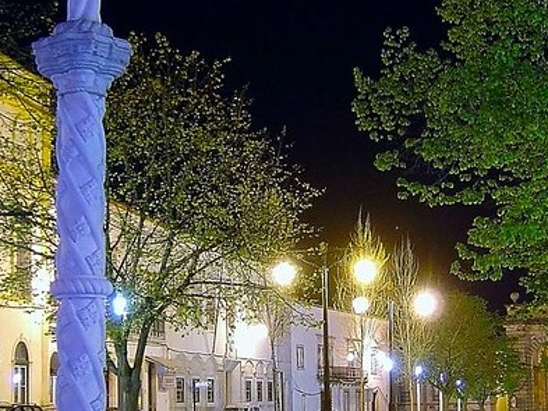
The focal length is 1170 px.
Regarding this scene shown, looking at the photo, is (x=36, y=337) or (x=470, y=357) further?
(x=470, y=357)

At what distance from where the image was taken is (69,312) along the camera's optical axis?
8842mm

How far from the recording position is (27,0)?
1873 cm

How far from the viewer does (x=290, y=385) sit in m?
70.6

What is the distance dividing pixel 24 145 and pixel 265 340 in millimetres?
46103

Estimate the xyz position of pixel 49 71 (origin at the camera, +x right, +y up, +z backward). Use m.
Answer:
(-1.76, 1.04, -9.28)

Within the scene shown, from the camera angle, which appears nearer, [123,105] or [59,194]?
[59,194]

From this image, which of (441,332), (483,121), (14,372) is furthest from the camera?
(441,332)

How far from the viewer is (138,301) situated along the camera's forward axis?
22430 millimetres

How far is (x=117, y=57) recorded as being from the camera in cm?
929

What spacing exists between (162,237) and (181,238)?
1657 mm

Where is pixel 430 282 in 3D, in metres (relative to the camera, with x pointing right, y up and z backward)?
(8.38, -4.11, -62.33)

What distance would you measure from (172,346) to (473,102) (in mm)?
45764

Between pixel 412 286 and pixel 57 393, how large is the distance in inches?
2001

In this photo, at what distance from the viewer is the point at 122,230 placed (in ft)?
75.0

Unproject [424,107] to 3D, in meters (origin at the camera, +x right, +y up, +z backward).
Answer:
(2.04, 1.32, -15.83)

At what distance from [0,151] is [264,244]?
5842 mm

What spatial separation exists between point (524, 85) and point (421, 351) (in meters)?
47.0

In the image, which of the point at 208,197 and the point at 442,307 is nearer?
the point at 208,197

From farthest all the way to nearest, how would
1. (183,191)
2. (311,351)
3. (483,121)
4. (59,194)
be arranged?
(311,351)
(183,191)
(483,121)
(59,194)

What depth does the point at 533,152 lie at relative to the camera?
510 inches

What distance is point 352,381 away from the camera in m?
76.7

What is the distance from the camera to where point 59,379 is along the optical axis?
879 centimetres
